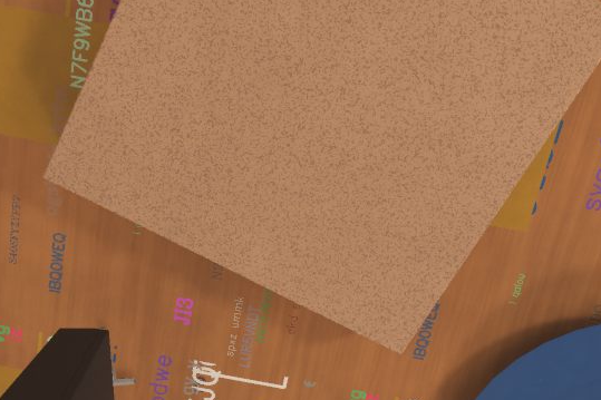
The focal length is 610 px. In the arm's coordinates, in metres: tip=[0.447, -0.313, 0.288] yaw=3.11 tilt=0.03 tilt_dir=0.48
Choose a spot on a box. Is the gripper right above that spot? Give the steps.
Box: at (326, 88)
Going straight down, the gripper lands at: (340, 114)
Error right in the image ≈ -0.007 m
Error up in the image ≈ 0.013 m
Image right, in the arm's axes = (cos(yaw), sin(yaw)) = (cos(3.11), sin(3.11)) = (-1.000, 0.032)
Image up, in the arm's axes = (-sin(yaw), cos(yaw)) = (-0.032, -1.000)
Move = error right * image right + error up * image up = -0.007 * (-1.000, 0.032) + 0.013 * (-0.032, -1.000) = (0.007, -0.013) m
Goal = tip + move = (0.447, -0.313) + (0.007, -0.013) = (0.454, -0.326) m
Distance to move = sqrt(0.007^2 + (-0.013)^2) = 0.015 m
Lined up (within 0.02 m)? 0.015 < 0.02, so yes
